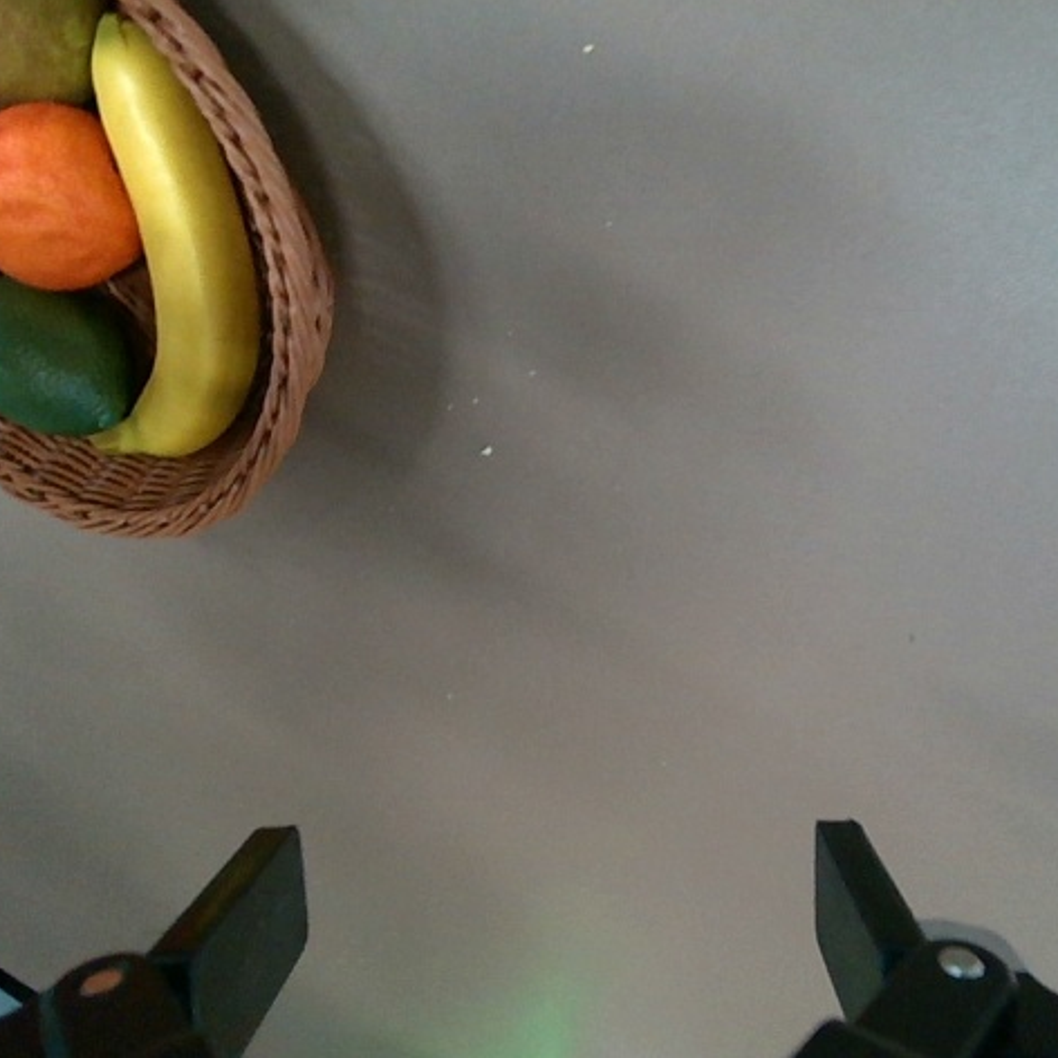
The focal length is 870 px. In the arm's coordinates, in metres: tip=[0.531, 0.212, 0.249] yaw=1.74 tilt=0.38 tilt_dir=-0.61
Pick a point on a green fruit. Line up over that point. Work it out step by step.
Green fruit: at (45, 357)
Going straight down, the gripper lands at: (740, 452)
Gap right in the image ≈ -0.298 m
Gap up in the image ≈ 0.046 m
Image right, in the arm's axes = (cos(yaw), sin(yaw)) = (cos(1.74), sin(1.74)) = (-0.168, 0.986)
Image up, in the arm's axes = (-sin(yaw), cos(yaw)) = (-0.986, -0.168)
Move = gap right · image right + gap up · image up = -0.298 · (-0.168, 0.986) + 0.046 · (-0.986, -0.168) = (0.005, -0.302) m
Target = tip + move = (0.531, 0.212) + (0.005, -0.302) = (0.536, -0.090) m
Distance to move = √(0.005² + (-0.302)²) = 0.302 m
Lined up before the move (within 0.02 m)? 0.302 ≥ 0.02, so no
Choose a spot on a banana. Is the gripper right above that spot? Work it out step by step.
Banana: at (160, 137)
Going straight down, the gripper lands at: (740, 452)
Gap right in the image ≈ -0.233 m
Gap up in the image ≈ 0.133 m
Image right, in the arm's axes = (cos(yaw), sin(yaw)) = (cos(1.74), sin(1.74)) = (-0.168, 0.986)
Image up, in the arm's axes = (-sin(yaw), cos(yaw)) = (-0.986, -0.168)
Move = gap right · image right + gap up · image up = -0.233 · (-0.168, 0.986) + 0.133 · (-0.986, -0.168) = (-0.092, -0.252) m
Target = tip + move = (0.531, 0.212) + (-0.092, -0.252) = (0.439, -0.040) m
Distance to move = √((-0.092)² + (-0.252)²) = 0.268 m
Lined up (within 0.02 m)? 0.268 ≥ 0.02, so no
